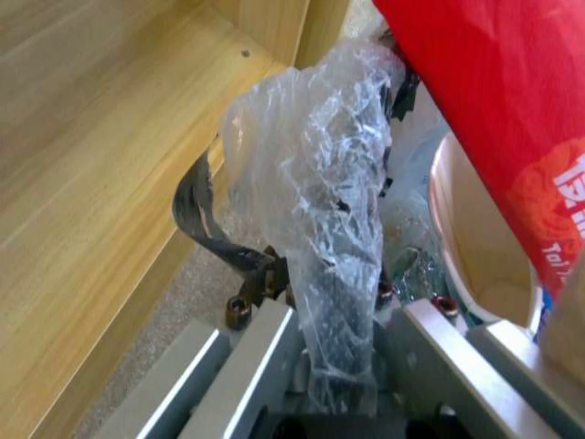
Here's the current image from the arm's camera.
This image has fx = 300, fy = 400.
1. depth from camera for point column 450, row 77
Answer in a sentence.
Point column 450, row 77 lies at roughly 113 mm from the camera.
2. What distance separates point column 199, row 269 from the camera? Answer in a sentence.
Point column 199, row 269 has a depth from the camera of 406 mm.
3. How far does point column 153, row 292 sit from point column 199, row 269? Answer in a sentence.
The distance from point column 199, row 269 to point column 153, row 292 is 66 mm.
4. Give me the depth of point column 303, row 46. Answer in a sentence.
The camera is separated from point column 303, row 46 by 493 mm.
5. How far into the scene is point column 153, row 292, counting from the camera? Answer in a sentence.
The image puts point column 153, row 292 at a depth of 356 mm.
